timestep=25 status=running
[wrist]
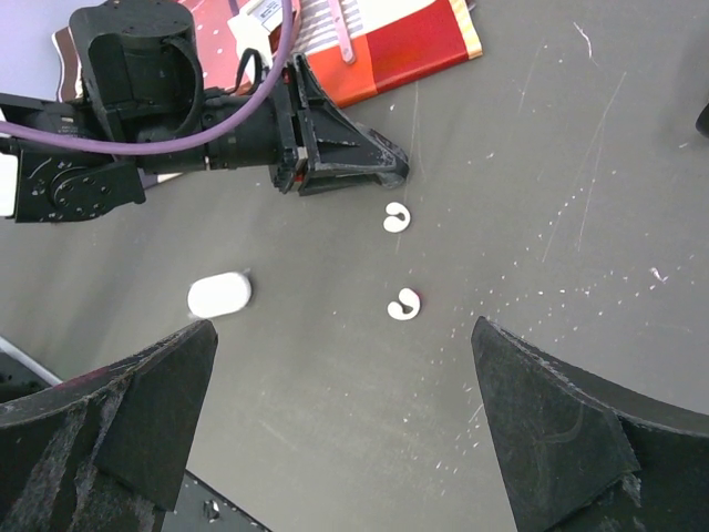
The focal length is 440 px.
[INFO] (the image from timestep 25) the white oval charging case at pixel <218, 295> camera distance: 16.5 inches
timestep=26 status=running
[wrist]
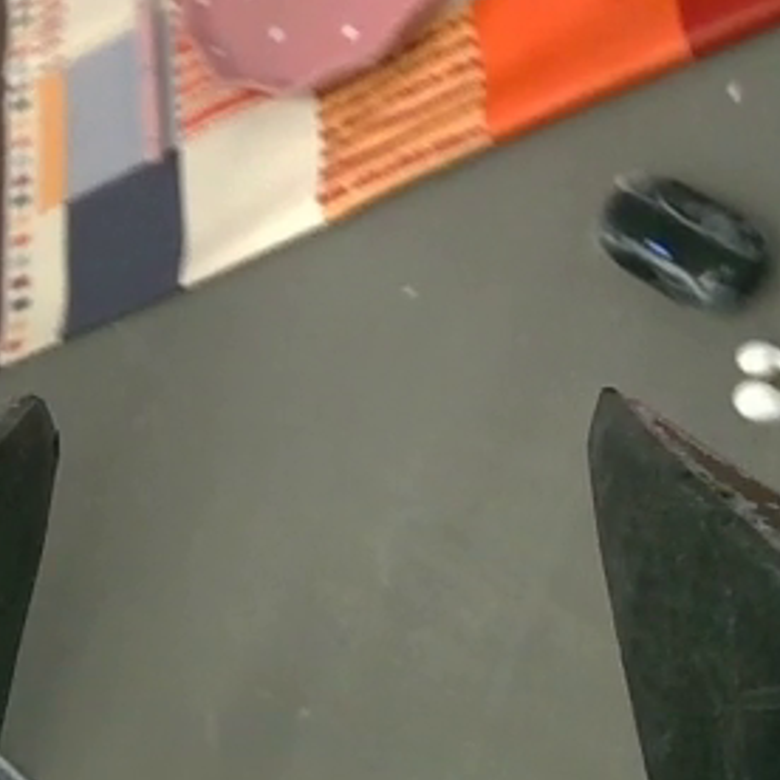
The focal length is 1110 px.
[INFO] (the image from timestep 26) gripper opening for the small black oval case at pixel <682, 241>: 1.6 inches
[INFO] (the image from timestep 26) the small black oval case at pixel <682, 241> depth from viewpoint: 16.0 inches
